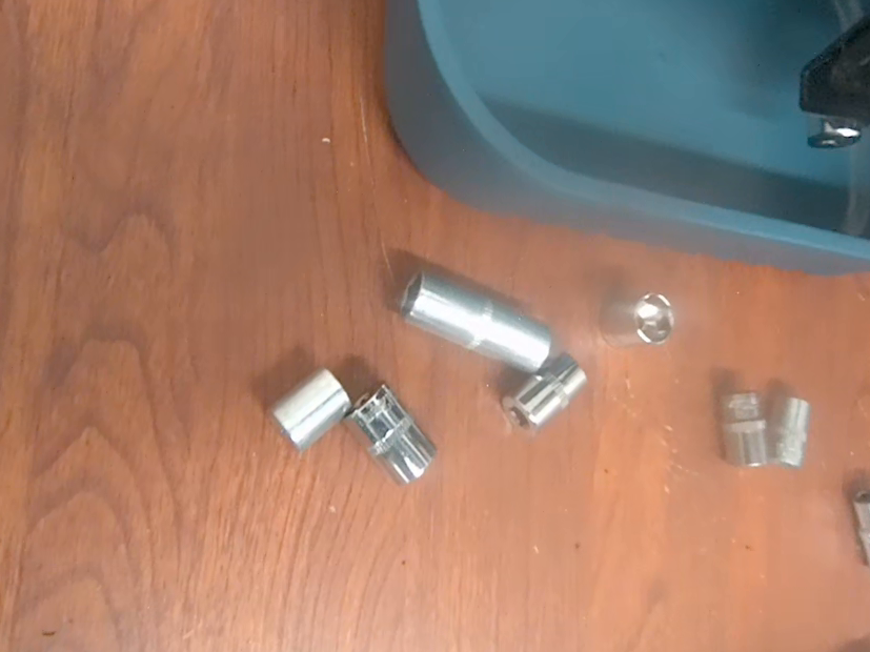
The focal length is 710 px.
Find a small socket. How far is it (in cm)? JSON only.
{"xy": [558, 380], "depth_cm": 23.2}
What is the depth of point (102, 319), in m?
0.196
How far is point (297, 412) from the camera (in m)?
0.198
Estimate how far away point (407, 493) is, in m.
0.223
